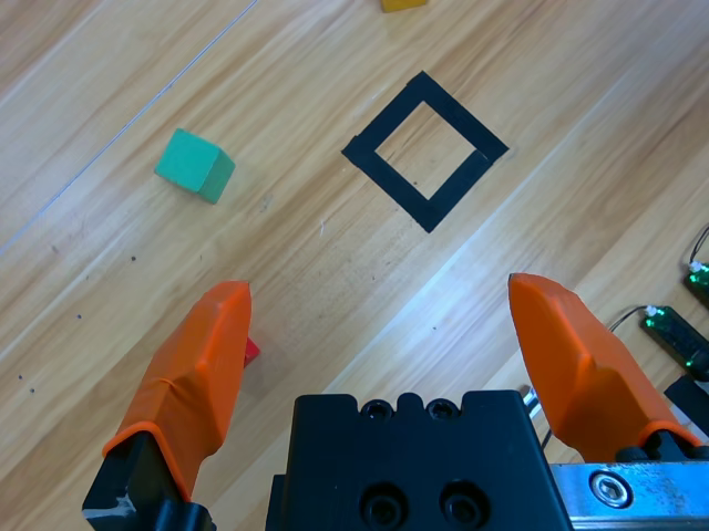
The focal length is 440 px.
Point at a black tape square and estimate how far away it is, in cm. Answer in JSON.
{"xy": [422, 89], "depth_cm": 37.8}
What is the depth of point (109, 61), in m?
0.39
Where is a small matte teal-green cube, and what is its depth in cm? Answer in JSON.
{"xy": [193, 163], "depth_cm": 33.4}
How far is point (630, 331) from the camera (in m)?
0.35
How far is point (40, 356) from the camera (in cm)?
36.4
